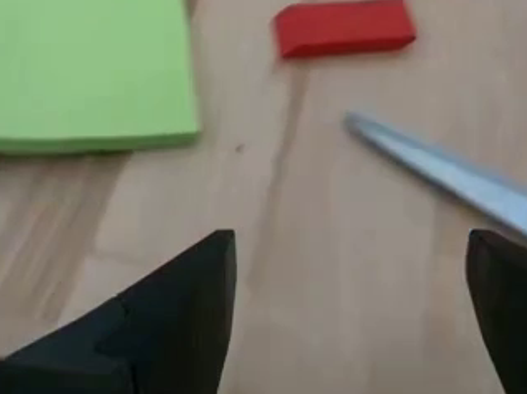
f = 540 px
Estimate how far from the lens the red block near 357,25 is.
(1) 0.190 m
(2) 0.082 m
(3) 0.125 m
(1) 0.190 m
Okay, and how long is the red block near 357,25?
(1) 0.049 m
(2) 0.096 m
(1) 0.049 m
